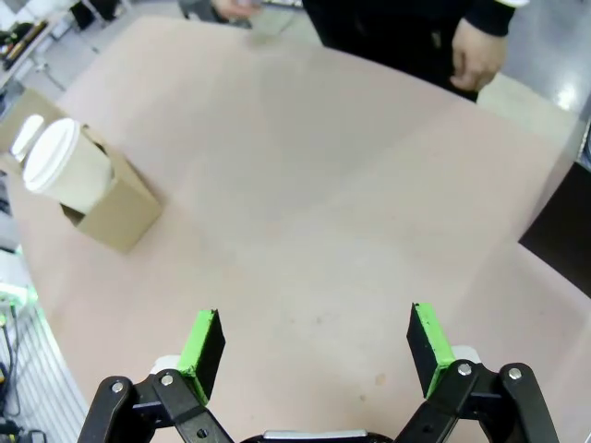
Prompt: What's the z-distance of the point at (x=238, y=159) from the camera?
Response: About 41.1 centimetres.

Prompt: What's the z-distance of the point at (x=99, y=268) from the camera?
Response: About 41.8 centimetres.

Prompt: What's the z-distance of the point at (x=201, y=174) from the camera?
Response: About 42.0 centimetres.

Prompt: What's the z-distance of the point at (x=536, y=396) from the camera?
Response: About 6.9 centimetres.

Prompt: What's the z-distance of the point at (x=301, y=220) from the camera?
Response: About 35.2 centimetres.

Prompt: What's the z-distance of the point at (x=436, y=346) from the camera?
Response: About 10.3 centimetres.

